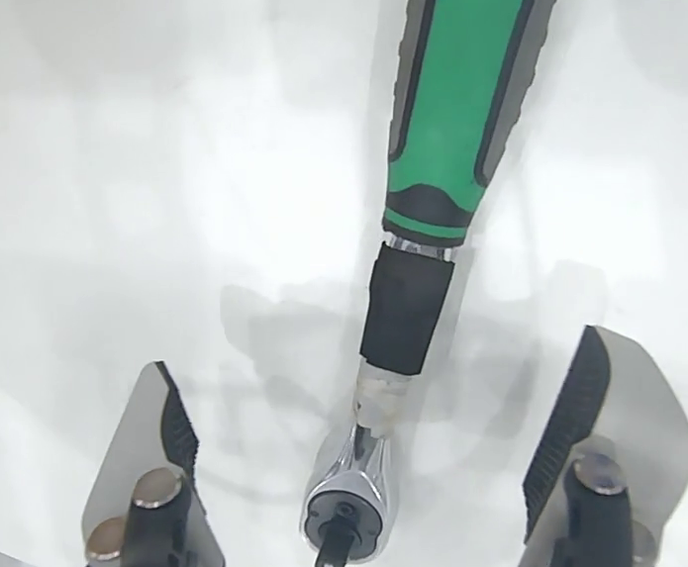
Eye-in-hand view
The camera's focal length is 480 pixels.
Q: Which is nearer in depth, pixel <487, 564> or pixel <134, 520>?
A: Pixel <134, 520>.
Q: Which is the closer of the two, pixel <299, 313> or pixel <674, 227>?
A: Pixel <674, 227>, it seems.
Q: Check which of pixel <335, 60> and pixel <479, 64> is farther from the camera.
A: Pixel <335, 60> lies farther out.
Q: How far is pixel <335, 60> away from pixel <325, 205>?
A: Best guess: 3.9 cm.
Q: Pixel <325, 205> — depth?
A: That's 14.3 cm.
